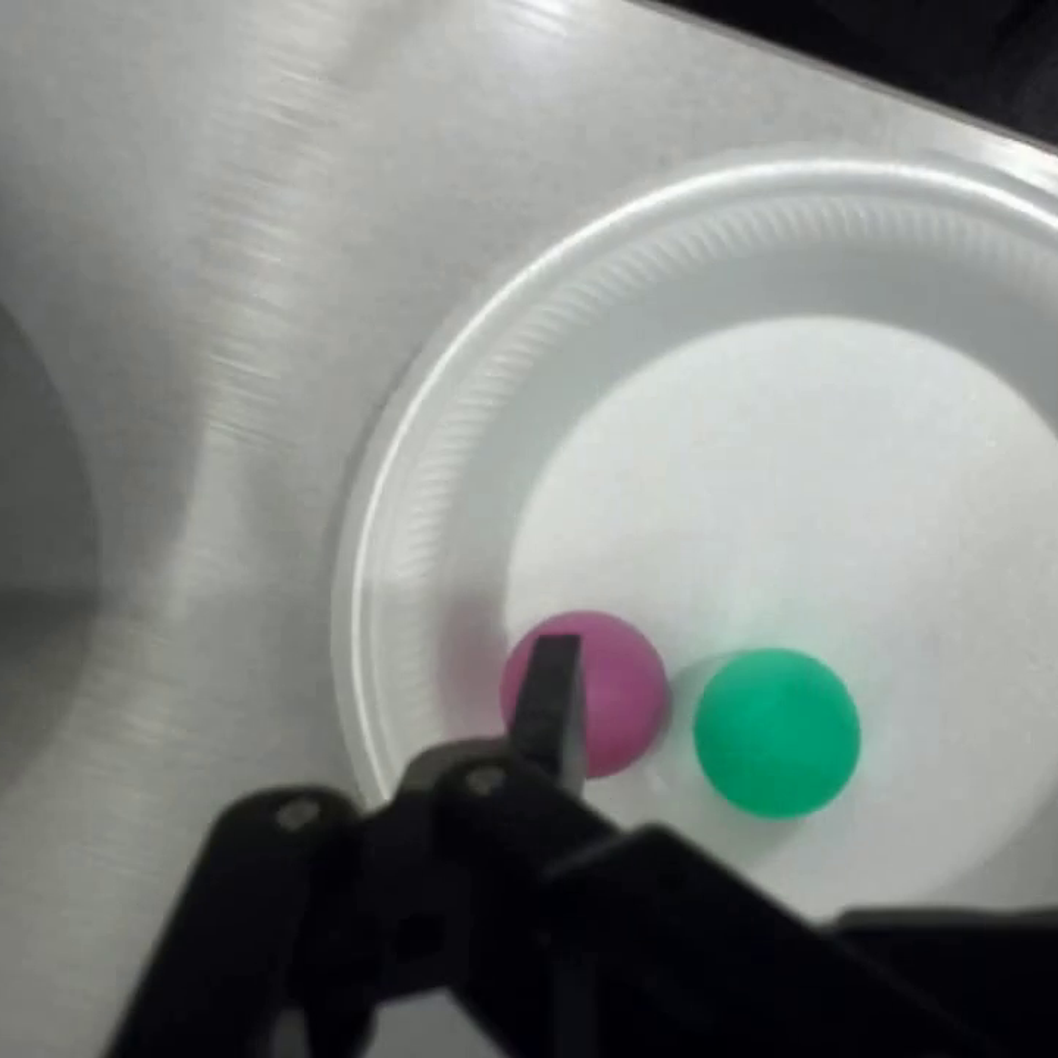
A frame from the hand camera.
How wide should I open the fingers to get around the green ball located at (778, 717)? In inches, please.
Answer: 1.5 inches
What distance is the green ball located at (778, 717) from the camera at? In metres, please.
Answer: 0.246 metres
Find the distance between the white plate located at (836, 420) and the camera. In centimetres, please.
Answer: 26.8 centimetres
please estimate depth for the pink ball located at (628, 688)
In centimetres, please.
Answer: 24.7 centimetres
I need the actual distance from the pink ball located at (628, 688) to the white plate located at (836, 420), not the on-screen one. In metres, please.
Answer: 0.084 metres
